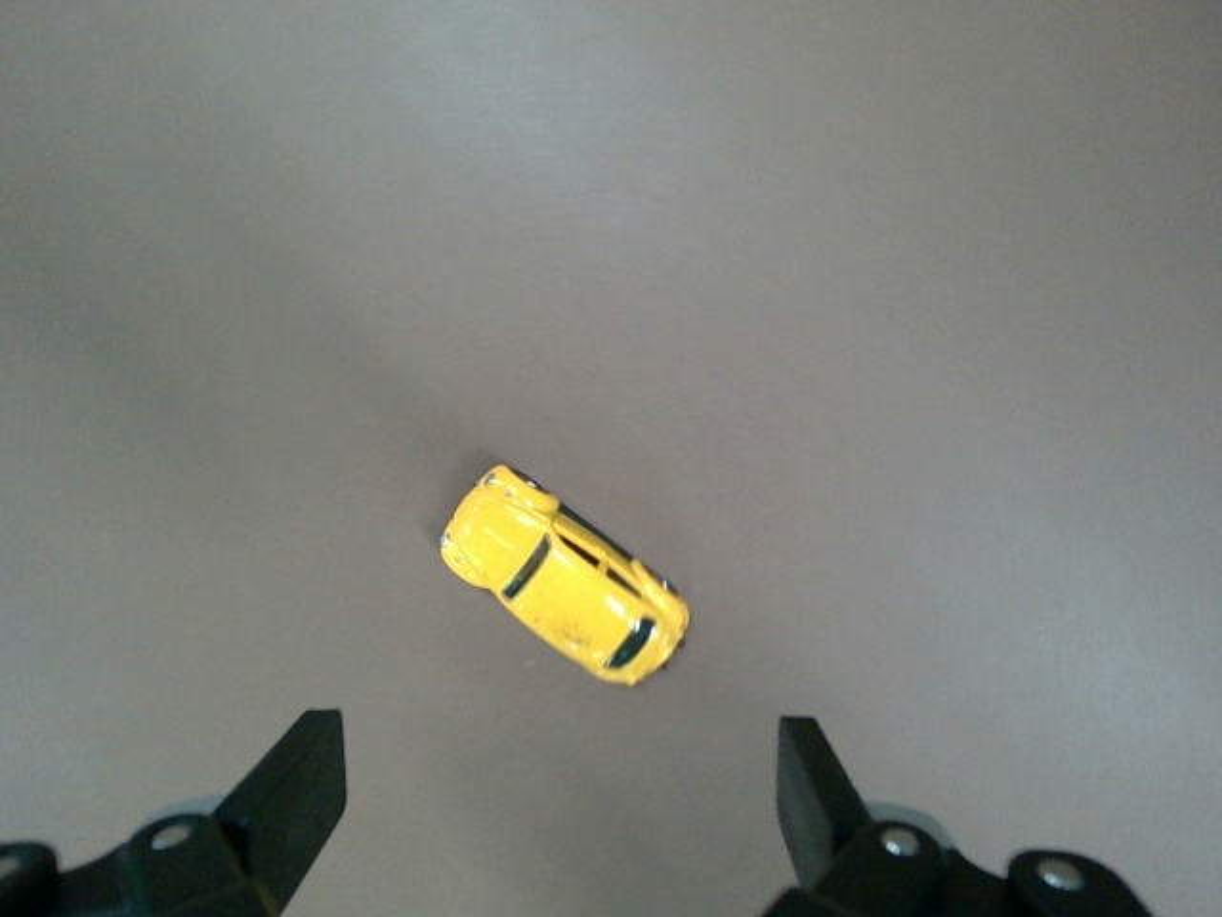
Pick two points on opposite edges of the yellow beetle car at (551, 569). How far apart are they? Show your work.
Real size ≈ 10.4 cm
Opposite edges: (461, 502), (669, 657)
Apparent size = √((669 - 461)² + (657 - 502)²) = 259 px
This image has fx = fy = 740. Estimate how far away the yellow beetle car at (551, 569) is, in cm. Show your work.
Depth = focal length · real size / apparent size = 740 · 10.4 / 259 = 29.7 cm
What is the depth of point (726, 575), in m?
0.31
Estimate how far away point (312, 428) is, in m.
0.31
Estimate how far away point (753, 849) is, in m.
0.32
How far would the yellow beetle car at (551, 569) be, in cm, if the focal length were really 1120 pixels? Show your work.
Depth = focal length · real size / apparent size = 1120 · 10.4 / 259 = 45.0 cm
